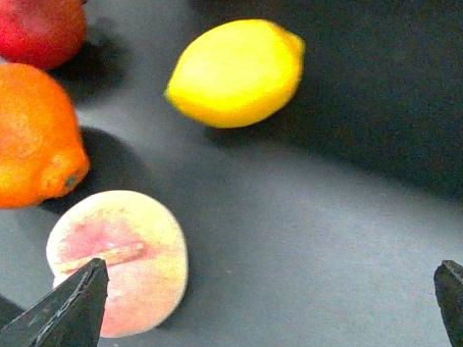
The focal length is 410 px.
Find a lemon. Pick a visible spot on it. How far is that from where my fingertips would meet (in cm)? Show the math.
Where the fingertips would meet: pixel (265, 275), depth ≈ 10.0 cm
Lemon: pixel (237, 73), depth ≈ 23.2 cm
Ahead = object depth - fingertip depth = 23.2 - 10.0 = 13.2 cm
Right of the fingertips ≈ -0.6 cm
Down from the fingertips ≈ -8.5 cm
Total distance = √(ahead² + right² + down²) = √(13.2² + (-0.6)² + (-8.5)²) = 15.7 cm
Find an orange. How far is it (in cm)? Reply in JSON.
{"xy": [1, 137], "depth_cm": 22.6}
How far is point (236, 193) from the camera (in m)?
0.261
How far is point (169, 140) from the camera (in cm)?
28.4
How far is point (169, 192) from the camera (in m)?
0.269
